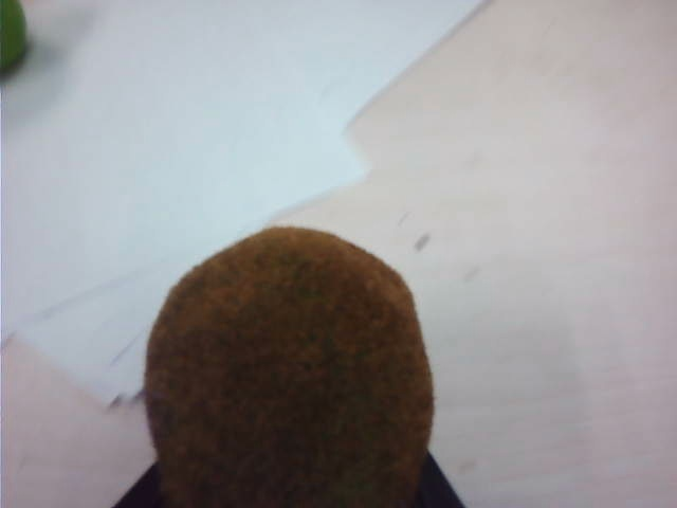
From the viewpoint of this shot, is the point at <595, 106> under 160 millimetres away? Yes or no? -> no
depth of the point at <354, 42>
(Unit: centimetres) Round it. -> 28 centimetres
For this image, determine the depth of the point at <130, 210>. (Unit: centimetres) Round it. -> 23 centimetres
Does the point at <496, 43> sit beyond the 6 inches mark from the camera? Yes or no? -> yes
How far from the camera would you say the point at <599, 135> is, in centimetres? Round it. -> 22 centimetres
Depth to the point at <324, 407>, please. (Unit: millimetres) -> 71 millimetres
